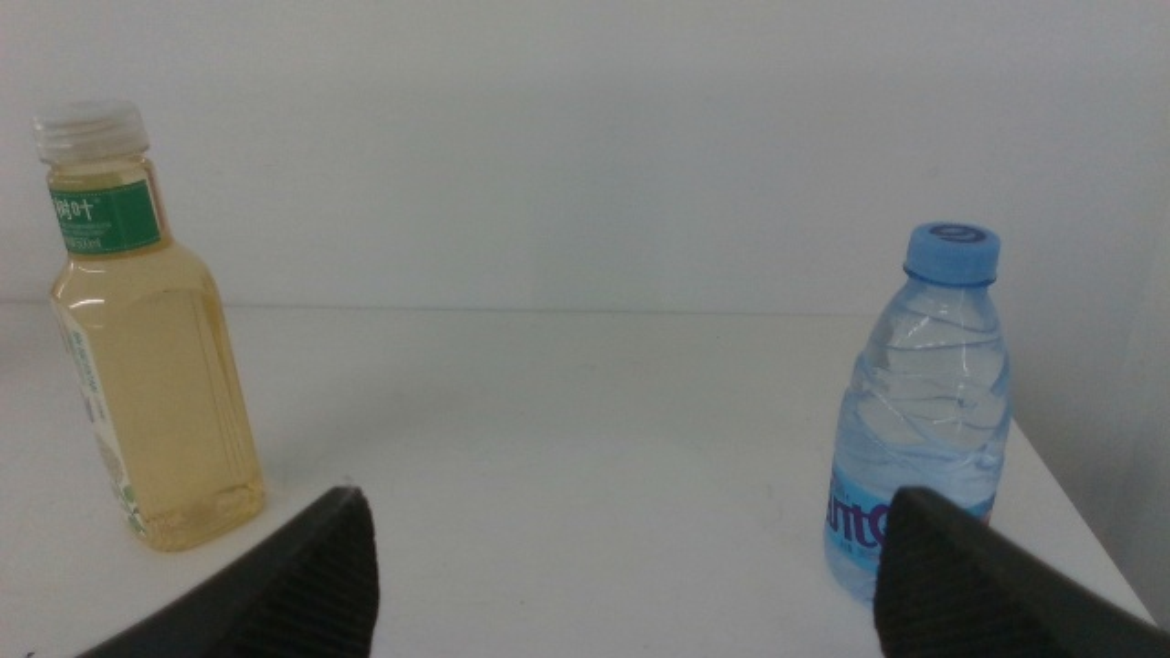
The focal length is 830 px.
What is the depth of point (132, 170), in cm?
33.2
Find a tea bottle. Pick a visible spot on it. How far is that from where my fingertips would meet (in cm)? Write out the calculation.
Where the fingertips would meet: at (631, 547), depth ≈ 11.9 cm
Tea bottle: at (147, 348), depth ≈ 35.4 cm
Ahead = object depth − fingertip depth = 35.4 − 11.9 = 23.5 cm
Right of the fingertips ≈ -19.3 cm
Down from the fingertips ≈ -2.3 cm
Straight-line distance = √(ahead² + right² + down²) = √(23.5² + (-19.3)² + (-2.3)²) = 30.5 cm
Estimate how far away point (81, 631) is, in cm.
34.7
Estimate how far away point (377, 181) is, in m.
0.626
